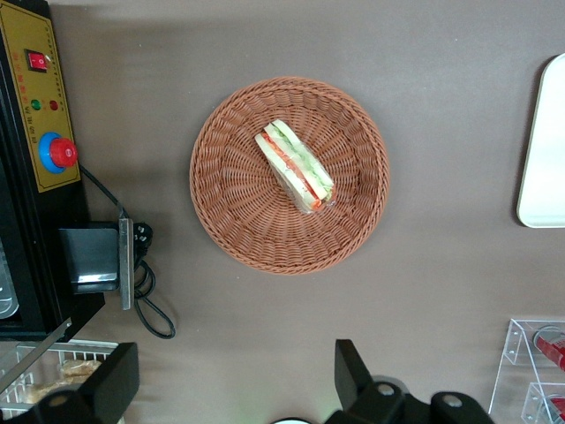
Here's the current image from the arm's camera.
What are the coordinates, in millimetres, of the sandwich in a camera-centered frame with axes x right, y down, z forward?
[14, -65, 454]

